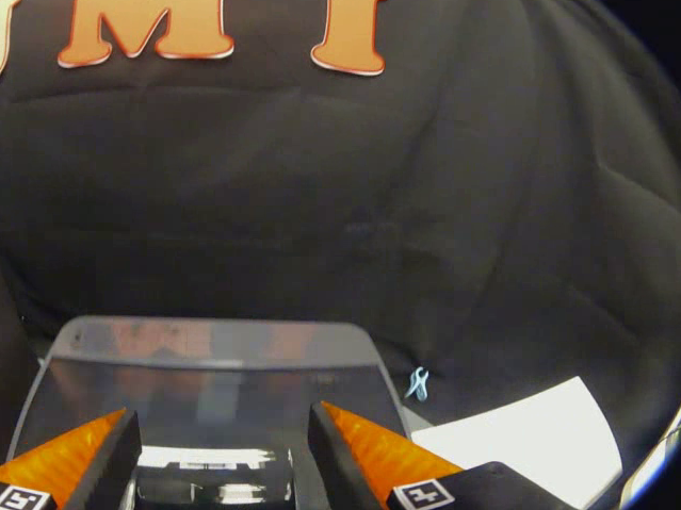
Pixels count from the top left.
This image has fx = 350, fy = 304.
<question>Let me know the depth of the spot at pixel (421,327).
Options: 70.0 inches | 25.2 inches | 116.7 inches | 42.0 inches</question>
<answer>42.0 inches</answer>
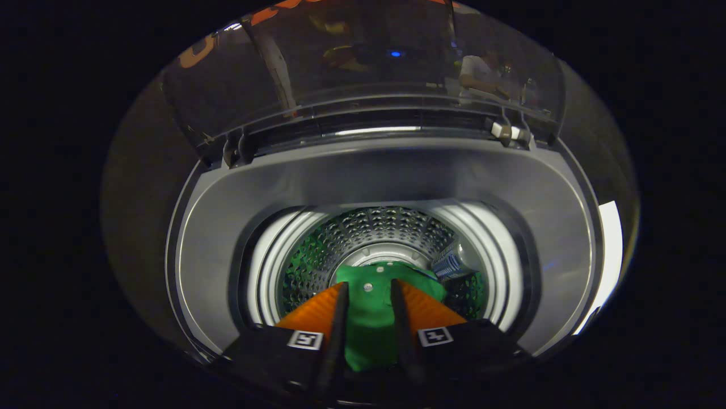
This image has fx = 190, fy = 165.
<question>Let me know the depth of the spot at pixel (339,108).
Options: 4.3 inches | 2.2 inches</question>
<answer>4.3 inches</answer>
